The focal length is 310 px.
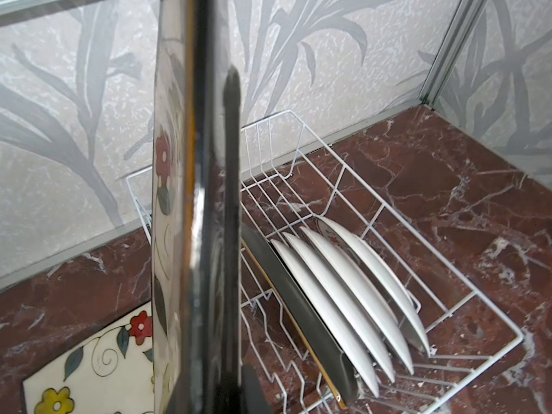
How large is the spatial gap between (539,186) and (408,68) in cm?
33.9

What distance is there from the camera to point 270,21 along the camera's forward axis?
1.638ft

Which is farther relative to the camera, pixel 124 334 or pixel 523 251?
pixel 523 251

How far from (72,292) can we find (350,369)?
0.449 m

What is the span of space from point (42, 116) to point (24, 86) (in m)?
0.043

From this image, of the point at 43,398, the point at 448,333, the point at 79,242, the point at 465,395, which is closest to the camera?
the point at 43,398

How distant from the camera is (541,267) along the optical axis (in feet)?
1.920

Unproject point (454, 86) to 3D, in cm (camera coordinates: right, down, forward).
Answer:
(41.6, -27.2, 84.1)

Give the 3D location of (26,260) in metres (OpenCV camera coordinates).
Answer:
(-0.463, 0.093, 0.505)

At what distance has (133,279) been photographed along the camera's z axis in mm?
501

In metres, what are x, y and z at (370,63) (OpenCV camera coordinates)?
(0.190, -0.284, 0.704)

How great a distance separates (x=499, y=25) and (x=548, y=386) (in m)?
0.621

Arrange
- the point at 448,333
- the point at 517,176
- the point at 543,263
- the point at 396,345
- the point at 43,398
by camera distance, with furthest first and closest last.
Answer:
the point at 517,176 > the point at 543,263 > the point at 448,333 > the point at 43,398 > the point at 396,345

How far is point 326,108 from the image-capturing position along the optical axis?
0.716m

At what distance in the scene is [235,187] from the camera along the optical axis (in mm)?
71

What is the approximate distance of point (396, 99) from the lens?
84.8cm

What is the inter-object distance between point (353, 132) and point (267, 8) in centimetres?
37.3

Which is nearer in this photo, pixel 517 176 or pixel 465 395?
pixel 465 395

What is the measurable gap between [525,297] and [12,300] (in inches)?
32.33

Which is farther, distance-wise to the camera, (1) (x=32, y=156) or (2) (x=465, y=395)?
(2) (x=465, y=395)

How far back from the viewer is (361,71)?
27.72 inches

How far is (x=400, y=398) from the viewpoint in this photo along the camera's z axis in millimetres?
447

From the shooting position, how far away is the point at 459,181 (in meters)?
0.688
